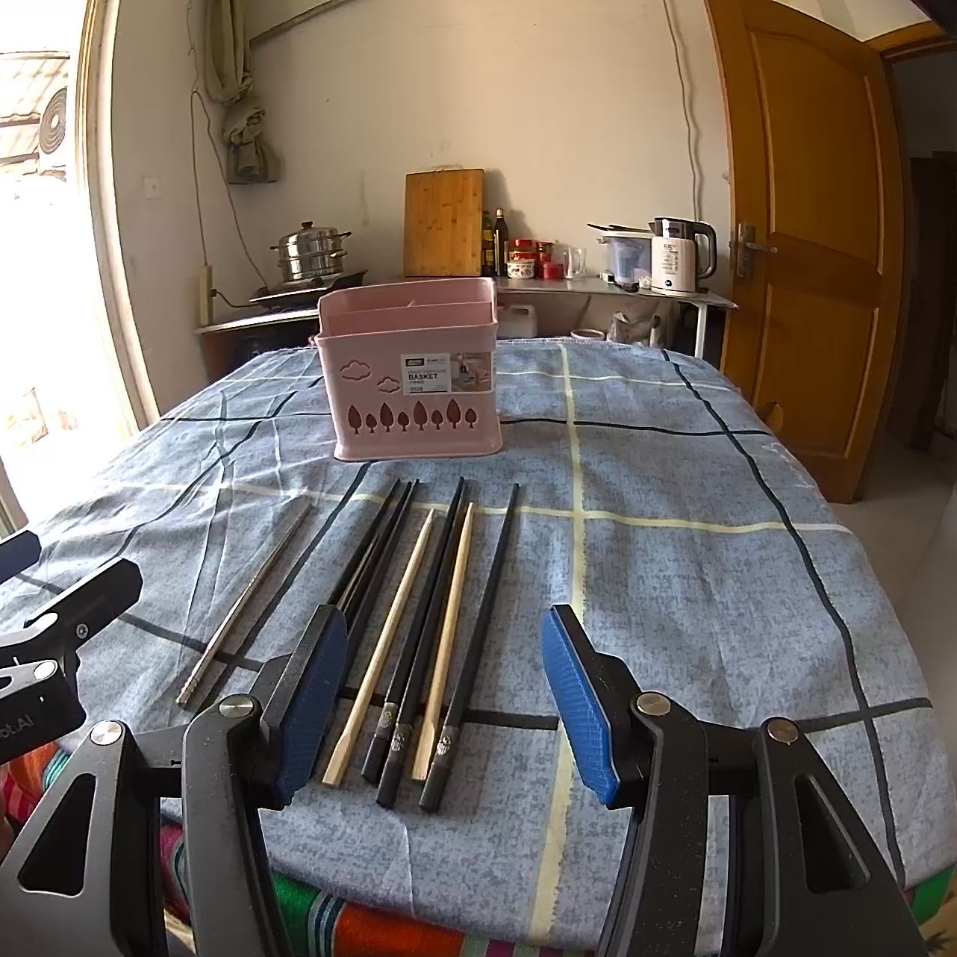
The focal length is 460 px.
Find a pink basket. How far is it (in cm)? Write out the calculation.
Pixel: (404, 351)
Opposite edges: (324, 373), (493, 365)
Size in the image = sqrt((493 - 324)^2 + (373 - 365)^2) = 169 px
Physical size: about 13.7 cm
Depth = focal length * physical size / size in the image = 460 * 13.7 / 169 = 37.3 cm
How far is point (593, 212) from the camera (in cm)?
139.4
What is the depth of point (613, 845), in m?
0.124
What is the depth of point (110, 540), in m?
0.311
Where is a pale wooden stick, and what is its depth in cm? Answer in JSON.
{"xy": [337, 766], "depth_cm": 16.5}
